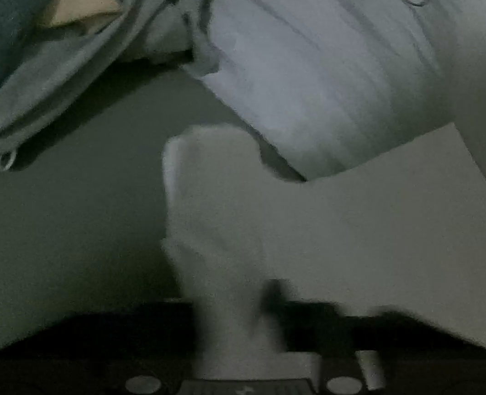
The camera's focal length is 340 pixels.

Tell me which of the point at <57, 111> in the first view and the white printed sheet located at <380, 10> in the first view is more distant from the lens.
The white printed sheet located at <380, 10> in the first view

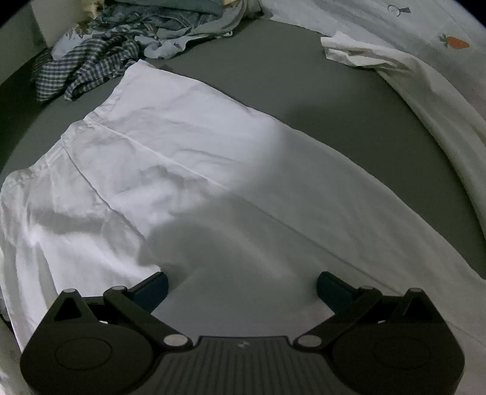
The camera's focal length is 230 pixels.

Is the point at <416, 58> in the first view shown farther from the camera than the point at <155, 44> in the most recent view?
No

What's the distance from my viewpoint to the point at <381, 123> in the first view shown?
22.9 centimetres

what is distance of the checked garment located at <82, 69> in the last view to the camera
24.7 centimetres

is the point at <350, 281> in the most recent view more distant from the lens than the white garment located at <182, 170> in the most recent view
No

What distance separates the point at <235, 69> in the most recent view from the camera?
25.8 centimetres

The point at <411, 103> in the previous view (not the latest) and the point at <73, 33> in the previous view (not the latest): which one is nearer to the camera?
The point at <73, 33> in the previous view (not the latest)

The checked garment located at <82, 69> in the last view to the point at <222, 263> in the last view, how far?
39.4 centimetres

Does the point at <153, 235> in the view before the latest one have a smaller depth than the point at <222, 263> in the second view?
No

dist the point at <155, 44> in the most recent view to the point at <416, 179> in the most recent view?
44.2 centimetres

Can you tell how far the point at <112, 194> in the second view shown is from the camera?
16.6 centimetres

